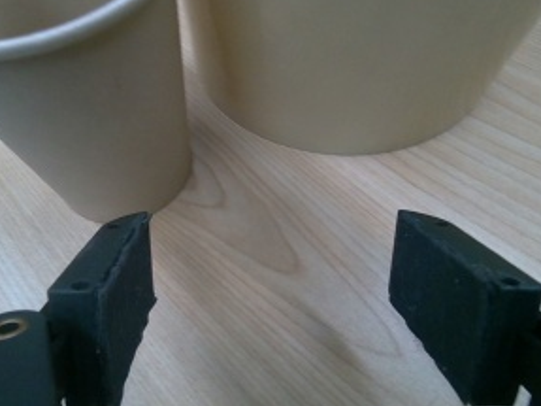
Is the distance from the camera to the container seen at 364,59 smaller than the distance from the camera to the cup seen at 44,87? no
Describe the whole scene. Two plain tan, cup-like containers stand on a light surface with a wood-grain pattern. The black jaws of a gripper reach in from the lower left and lower right, with nothing held between them.
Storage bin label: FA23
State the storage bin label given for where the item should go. FA23
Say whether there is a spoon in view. No
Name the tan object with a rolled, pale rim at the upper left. A cup
